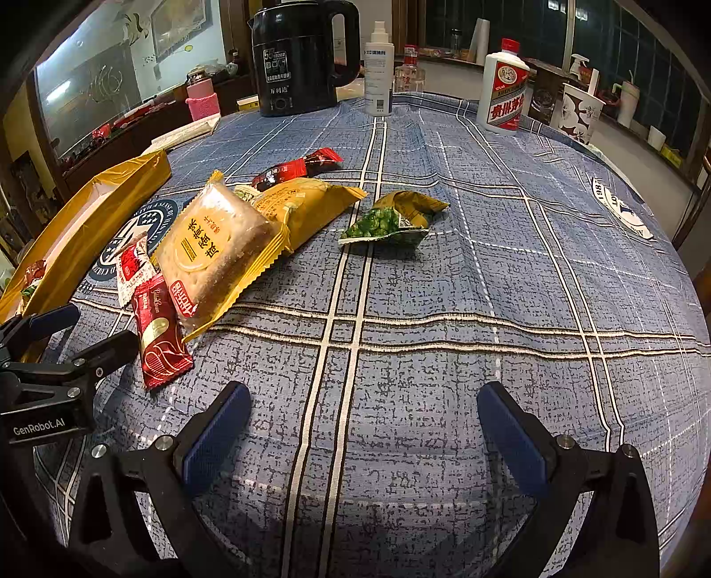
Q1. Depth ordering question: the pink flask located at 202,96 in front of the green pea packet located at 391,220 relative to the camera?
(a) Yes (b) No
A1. b

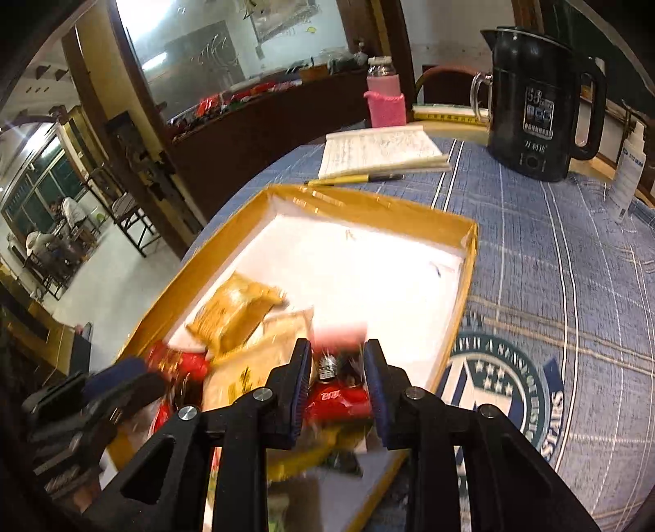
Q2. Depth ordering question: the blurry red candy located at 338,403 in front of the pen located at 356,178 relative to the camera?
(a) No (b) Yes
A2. b

